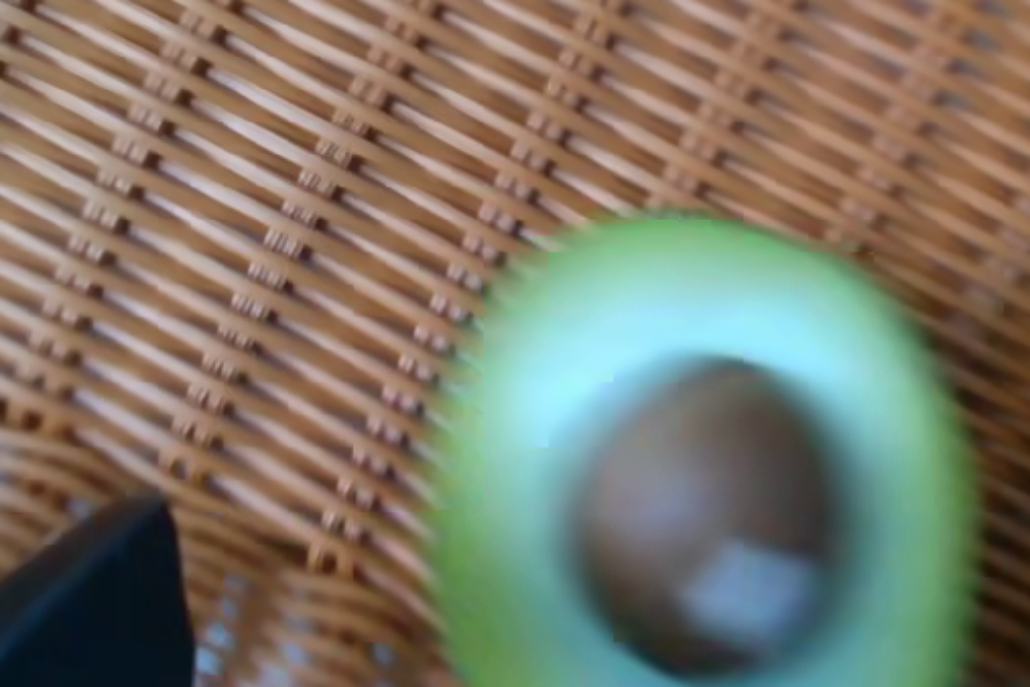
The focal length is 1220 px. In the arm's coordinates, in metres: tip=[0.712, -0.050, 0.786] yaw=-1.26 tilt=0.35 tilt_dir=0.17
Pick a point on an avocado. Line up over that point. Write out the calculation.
Avocado: at (705, 474)
Where the gripper would land: (627, 446)
Gap right in the picture ~ 0.010 m
Gap up in the picture ~ -0.003 m
Picture right, in the arm's axes = (cos(yaw), sin(yaw)) = (cos(-1.26), sin(-1.26)) = (0.306, -0.952)
Picture up, in the arm's axes = (-sin(yaw), cos(yaw)) = (0.952, 0.306)
Move = gap right * picture right + gap up * picture up = 0.010 * (0.306, -0.952) + (-0.003) * (0.952, 0.306) = (0.000, -0.010) m
New position = tip + move = (0.712, -0.050) + (0.000, -0.010) = (0.712, -0.060) m
Distance to move = sqrt(0.000**2 + (-0.010)**2) = 0.010 m
Lined up before moving (within 0.02 m)? 0.010 < 0.02, so yes
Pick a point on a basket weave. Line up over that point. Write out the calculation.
Basket weave: at (370, 37)
Where the gripper would land: (627, 446)
Gap right in the picture ~ -0.039 m
Gap up in the picture ~ 0.059 m
Picture right, in the arm's axes = (cos(yaw), sin(yaw)) = (cos(-1.26), sin(-1.26)) = (0.306, -0.952)
Picture up, in the arm's axes = (-sin(yaw), cos(yaw)) = (0.952, 0.306)
Move = gap right * picture right + gap up * picture up = -0.039 * (0.306, -0.952) + 0.059 * (0.952, 0.306) = (0.044, 0.055) m
New position = tip + move = (0.712, -0.050) + (0.044, 0.055) = (0.756, 0.005) m
Distance to move = sqrt(0.044**2 + 0.055**2) = 0.070 m
Lined up before moving (within 0.02 m)? 0.070 >= 0.02, so no
